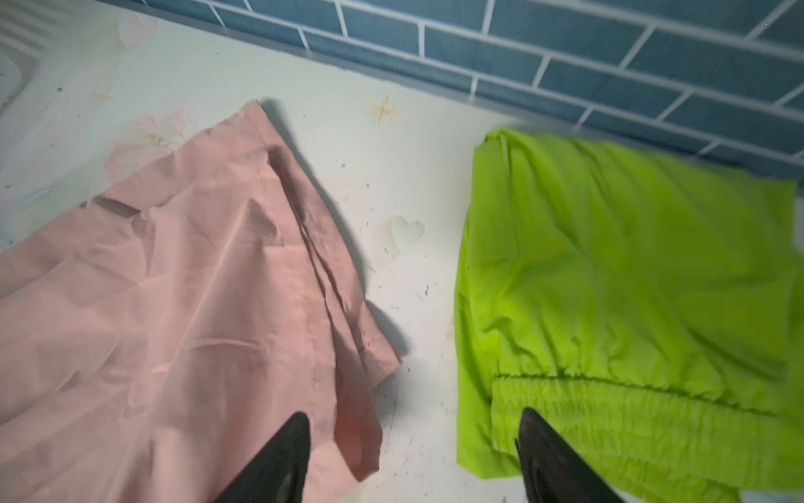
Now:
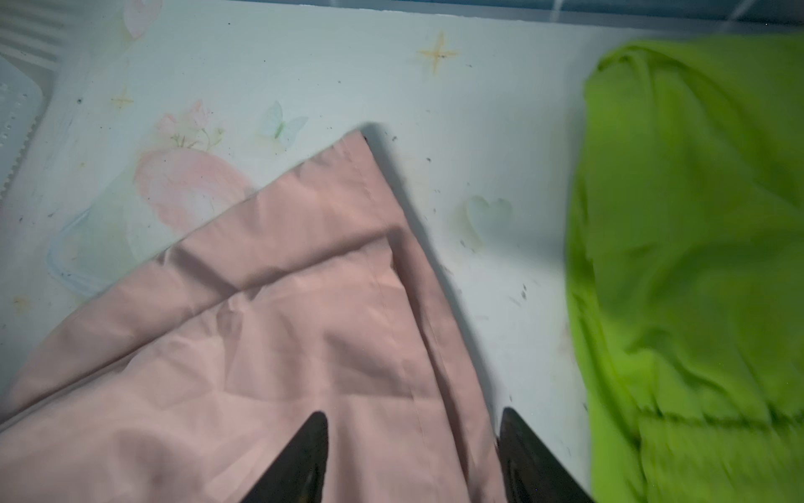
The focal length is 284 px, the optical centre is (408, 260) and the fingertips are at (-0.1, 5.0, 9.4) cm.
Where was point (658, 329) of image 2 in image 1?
[504, 317]
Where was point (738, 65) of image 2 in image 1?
[555, 153]
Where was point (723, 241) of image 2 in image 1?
[542, 260]
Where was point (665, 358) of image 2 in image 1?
[504, 336]
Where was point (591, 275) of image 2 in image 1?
[468, 278]
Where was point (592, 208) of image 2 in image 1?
[471, 230]
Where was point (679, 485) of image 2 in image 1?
[505, 421]
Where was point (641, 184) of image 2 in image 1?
[499, 218]
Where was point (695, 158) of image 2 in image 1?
[528, 206]
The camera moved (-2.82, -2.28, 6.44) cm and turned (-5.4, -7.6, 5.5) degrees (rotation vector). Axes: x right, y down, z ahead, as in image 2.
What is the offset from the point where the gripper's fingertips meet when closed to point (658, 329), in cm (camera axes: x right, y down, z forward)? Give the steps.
Same point in image 1: (504, 317)
Lens distortion: small
Without the rotation = (504, 317) rotated by (5.4, 7.6, -5.5) degrees = (551, 280)
Shift in x = 551 - 658 = -107 px
Pixels from centre = 551 - 408 = 143 px
Depth = (focal length * move right - pixels from centre * move ahead) / shift = (284 * (-2.82) - 143 * 6.44) / (-107) = (-800.88 - 920.92) / (-107) = -1721.8 / (-107) = 16.1 cm
Right of the camera ~ 14.3 cm
Down from the camera ~ 3.6 cm
From the fingertips = (right, down, depth) - fingertips = (14.3, 3.6, 16.1) - (-0.1, 5.0, 9.4) = (14.4, -1.4, 6.7) cm
Is that point where the fingertips would close? no
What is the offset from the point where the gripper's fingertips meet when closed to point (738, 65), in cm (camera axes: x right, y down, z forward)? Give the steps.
Same point in image 1: (555, 153)
Lens distortion: small
Without the rotation = (555, 153) rotated by (5.4, 7.6, -5.5) degrees = (601, 93)
Shift in x = 601 - 738 = -137 px
Pixels from centre = 601 - 408 = 193 px
Depth = (focal length * move right - pixels from centre * move ahead) / shift = (284 * (-2.82) - 193 * 6.44) / (-137) = (-800.88 - 1242.92) / (-137) = -2043.8 / (-137) = 14.9 cm
Right of the camera ~ 17.4 cm
Down from the camera ~ -9.7 cm
From the fingertips = (right, down, depth) - fingertips = (17.4, -9.7, 14.9) - (-0.1, 5.0, 9.4) = (17.5, -14.7, 5.5) cm
Is that point where the fingertips would close? no
